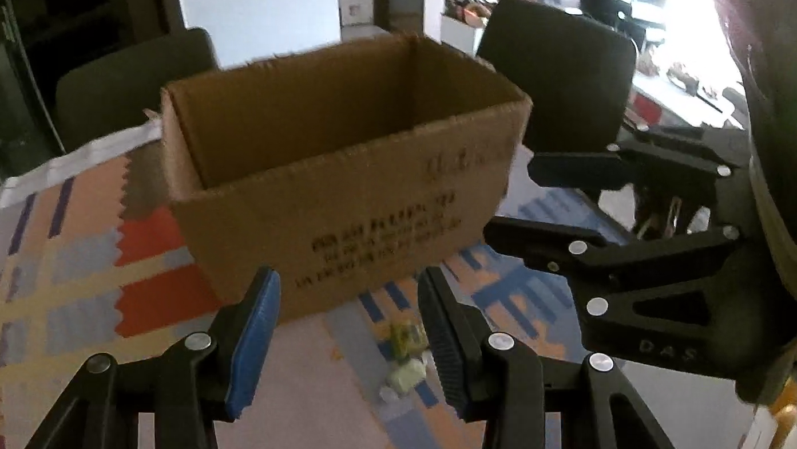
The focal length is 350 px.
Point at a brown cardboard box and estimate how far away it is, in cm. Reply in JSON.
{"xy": [345, 166], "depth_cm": 17.5}
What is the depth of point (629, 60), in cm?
48.7
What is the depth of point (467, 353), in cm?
7.3
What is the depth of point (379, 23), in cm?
336.9
